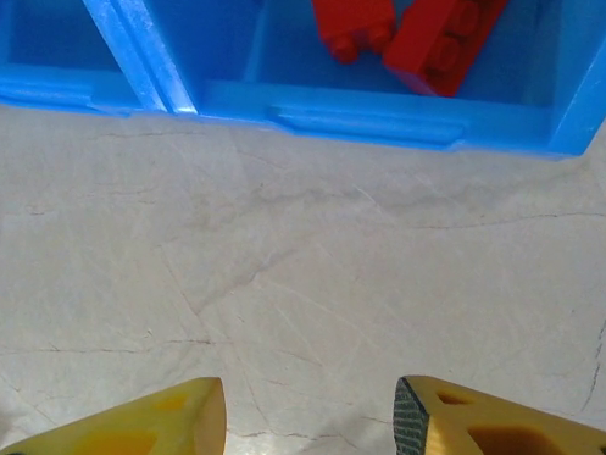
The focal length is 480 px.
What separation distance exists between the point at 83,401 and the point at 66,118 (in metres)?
0.16

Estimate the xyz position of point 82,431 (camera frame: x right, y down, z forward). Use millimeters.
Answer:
(-32, 30, 69)

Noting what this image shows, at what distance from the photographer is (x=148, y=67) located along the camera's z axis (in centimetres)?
17.1

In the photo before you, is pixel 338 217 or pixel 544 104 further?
pixel 338 217

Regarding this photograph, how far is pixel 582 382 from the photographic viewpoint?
0.21 meters

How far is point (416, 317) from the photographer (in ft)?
0.75

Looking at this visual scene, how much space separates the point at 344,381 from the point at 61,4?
255 millimetres

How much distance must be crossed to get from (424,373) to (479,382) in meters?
0.03

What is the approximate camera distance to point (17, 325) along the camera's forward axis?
0.933ft

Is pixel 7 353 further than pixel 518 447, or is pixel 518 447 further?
pixel 7 353

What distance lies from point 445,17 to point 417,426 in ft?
0.53

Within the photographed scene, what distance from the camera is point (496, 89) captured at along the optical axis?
0.21 m

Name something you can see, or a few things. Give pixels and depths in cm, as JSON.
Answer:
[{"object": "blue bin", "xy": [370, 123], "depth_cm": 17.7}]

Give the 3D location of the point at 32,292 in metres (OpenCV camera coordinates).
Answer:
(-0.160, 0.038, 0.281)

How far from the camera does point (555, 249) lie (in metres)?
0.21

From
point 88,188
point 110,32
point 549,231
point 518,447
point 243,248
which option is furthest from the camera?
point 88,188

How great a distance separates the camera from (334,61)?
227 mm

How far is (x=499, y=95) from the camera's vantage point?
0.21 meters
